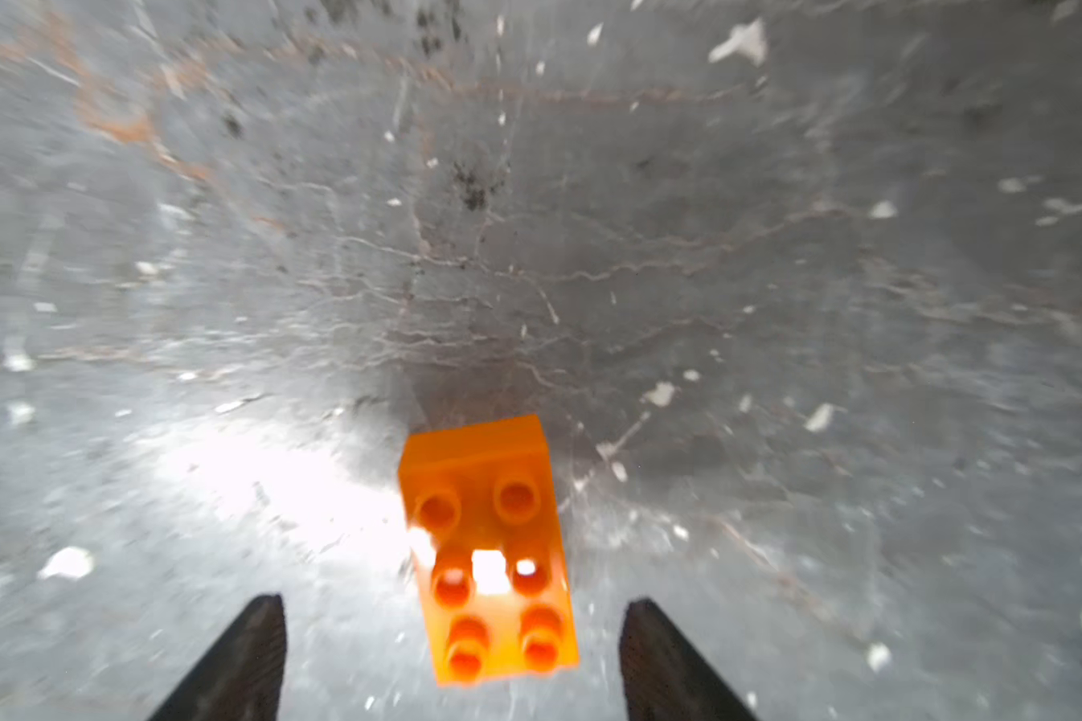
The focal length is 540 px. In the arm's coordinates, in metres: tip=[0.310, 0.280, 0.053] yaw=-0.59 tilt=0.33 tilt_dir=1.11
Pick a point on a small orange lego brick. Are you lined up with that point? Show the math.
Small orange lego brick: pixel (485, 533)
Spot straight below the gripper: (469, 564)
Gap right in the picture ~ 0.003 m
Gap up in the picture ~ 0.007 m
Picture right, in the arm's axes = (cos(yaw), sin(yaw)) = (cos(-0.59), sin(-0.59)) = (0.831, -0.556)
Picture up, in the arm's axes = (-sin(yaw), cos(yaw)) = (0.556, 0.831)
Move = gap right * picture right + gap up * picture up = 0.003 * (0.831, -0.556) + 0.007 * (0.556, 0.831) = (0.006, 0.004) m
Goal = tip + move = (0.310, 0.280) + (0.006, 0.004) = (0.316, 0.284) m
Length of the move = sqrt(0.006**2 + 0.004**2) = 0.007 m
Lined up (within 0.02 m)? 0.007 < 0.02, so yes
